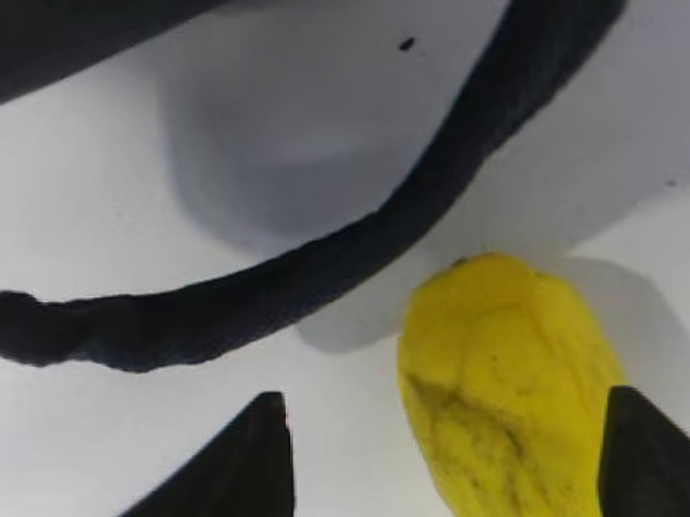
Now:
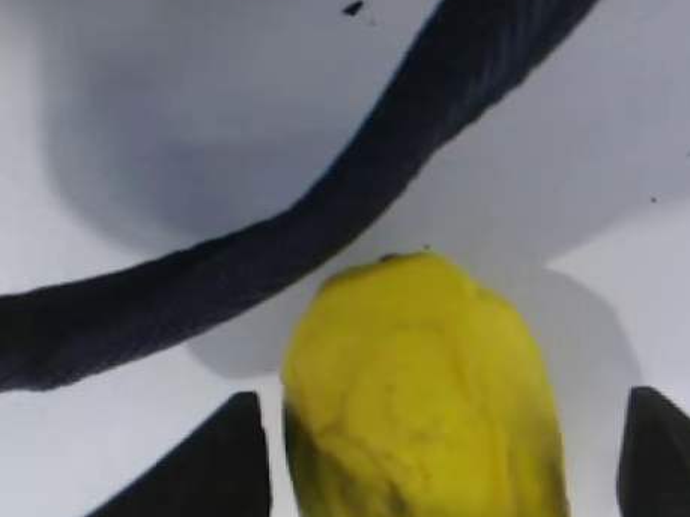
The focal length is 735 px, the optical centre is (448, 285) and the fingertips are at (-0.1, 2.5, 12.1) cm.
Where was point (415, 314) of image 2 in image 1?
[498, 300]
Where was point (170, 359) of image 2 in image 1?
[282, 341]
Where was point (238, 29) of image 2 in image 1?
[315, 69]
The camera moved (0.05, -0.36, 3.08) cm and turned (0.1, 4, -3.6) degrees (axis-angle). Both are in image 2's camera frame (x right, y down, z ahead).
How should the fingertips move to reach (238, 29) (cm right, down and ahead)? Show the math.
In image 1: (315, 69)
Lens distortion: small
With the camera's turn undone = (315, 69) rotated by (-0.1, -4, 3.6) degrees = (275, 58)
Disparity in x = 275 - 238 = 37 px
Pixels from centre = 275 - 448 = -173 px
Depth = (focal length × move right - pixels from centre × move ahead) / disparity = (735 × 0.05 - (-173) × 3.08) / 37 = (36.75 - (-532.84)) / 37 = 569.59 / 37 = 15.4 cm
Right of the camera = (x - centre x) × depth / focal length = (238 - 448) × 15.4 / 735 = -4.4 cm
Down from the camera = (y - centre y) × depth / focal length = (29 - 285) × 15.4 / 735 = -5.4 cm
Offset = (right, down, depth) - fingertips = (-4.4, -5.4, 15.4) - (-0.1, 2.5, 12.1) = (-4.3, -7.9, 3.3) cm
Between the fingers? no
